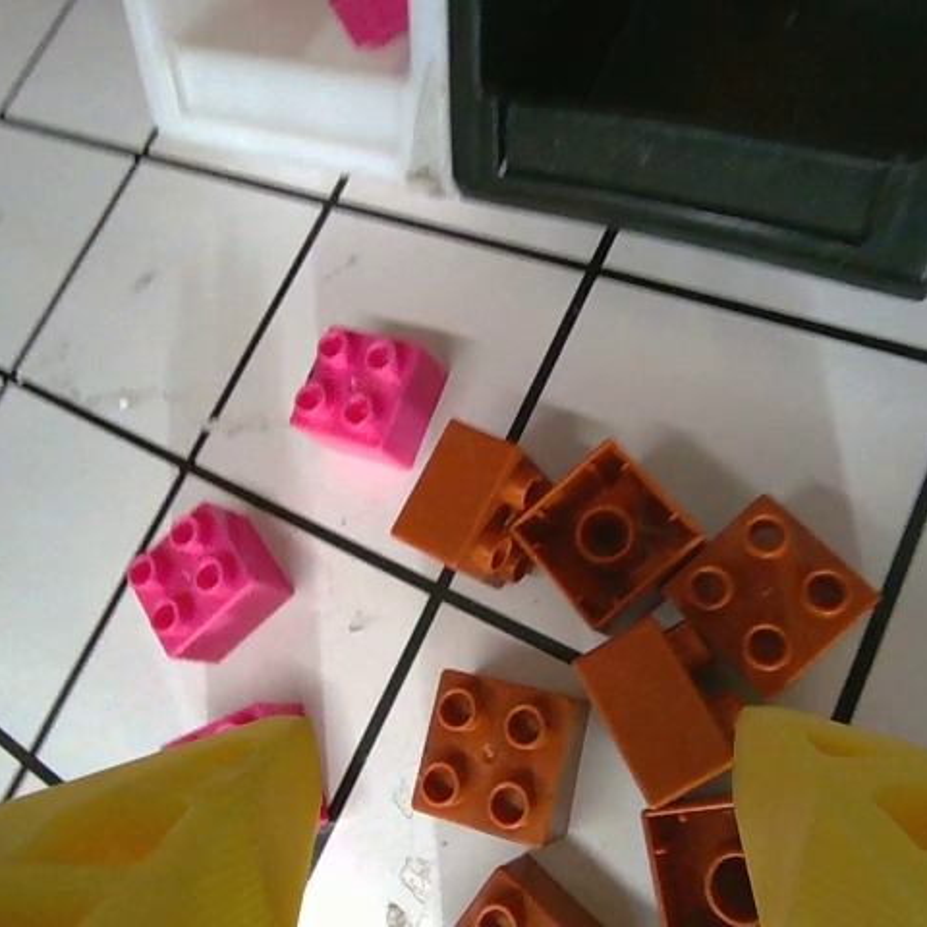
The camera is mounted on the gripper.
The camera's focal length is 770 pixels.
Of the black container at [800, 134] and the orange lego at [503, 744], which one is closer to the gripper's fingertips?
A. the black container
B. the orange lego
B
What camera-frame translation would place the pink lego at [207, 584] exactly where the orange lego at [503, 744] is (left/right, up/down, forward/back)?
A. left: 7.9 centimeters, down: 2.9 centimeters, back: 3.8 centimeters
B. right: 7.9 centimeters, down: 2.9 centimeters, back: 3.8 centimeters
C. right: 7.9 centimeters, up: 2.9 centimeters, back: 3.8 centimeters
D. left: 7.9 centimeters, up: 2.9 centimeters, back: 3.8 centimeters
B
